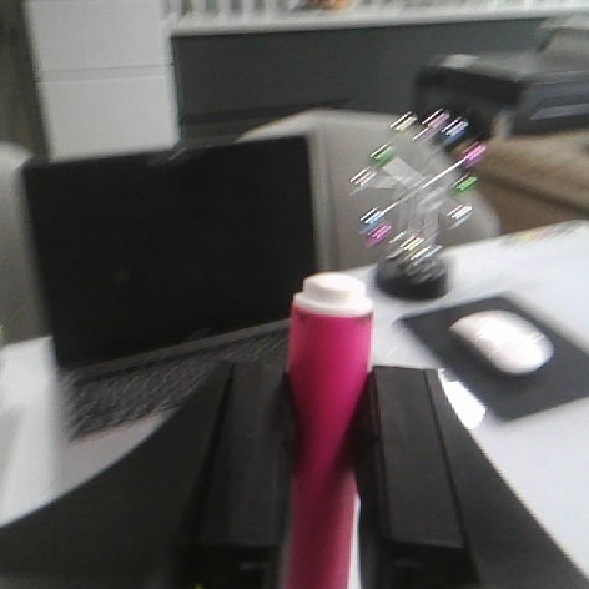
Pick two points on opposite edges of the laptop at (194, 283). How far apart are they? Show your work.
Actual size ≈ 28.0 cm
Edges: (44, 298), (312, 272)
Size in the image = √((312 - 44)² + (298 - 272)²) = 269 px
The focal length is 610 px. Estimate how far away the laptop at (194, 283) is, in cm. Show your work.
Distance from the camera = focal length × actual size / size in the image = 610 × 28.0 / 269 = 63.5 cm
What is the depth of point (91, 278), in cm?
60.8
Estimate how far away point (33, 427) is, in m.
0.563
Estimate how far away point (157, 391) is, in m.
0.596
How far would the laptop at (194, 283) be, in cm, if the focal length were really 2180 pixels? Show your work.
Distance from the camera = focal length × actual size / size in the image = 2180 × 28.0 / 269 = 226.9 cm
